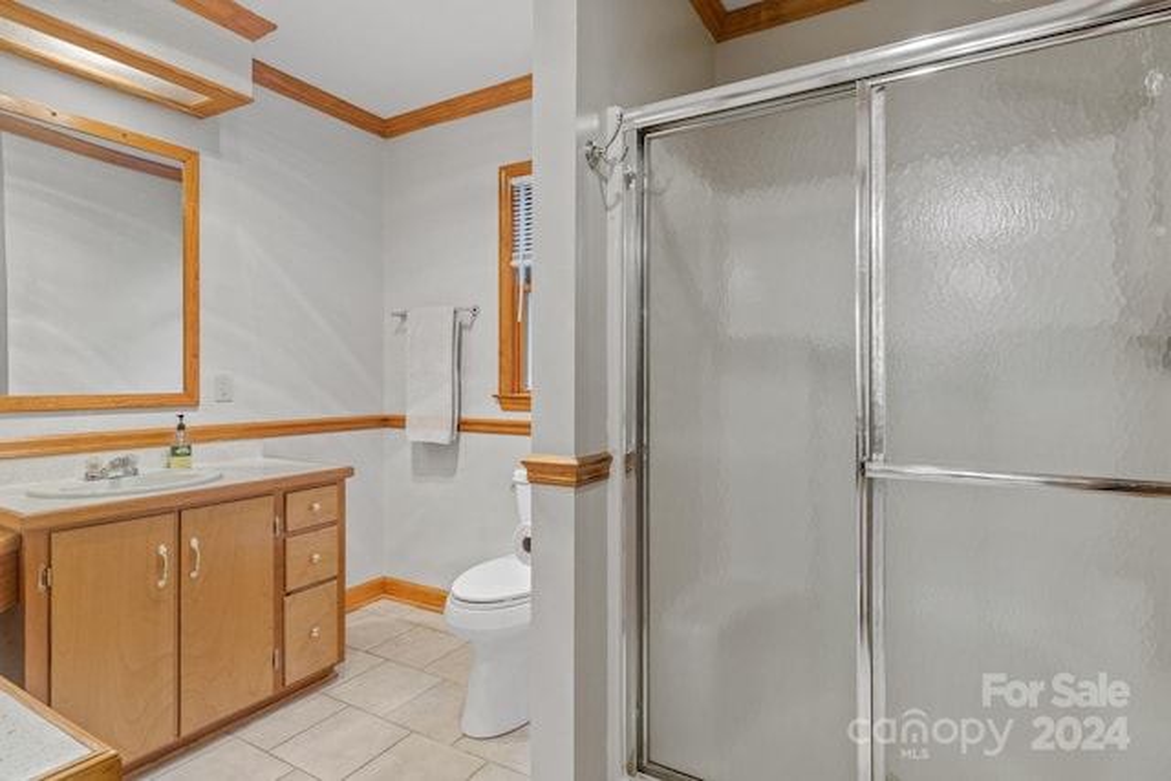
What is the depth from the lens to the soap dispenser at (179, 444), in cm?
226.8
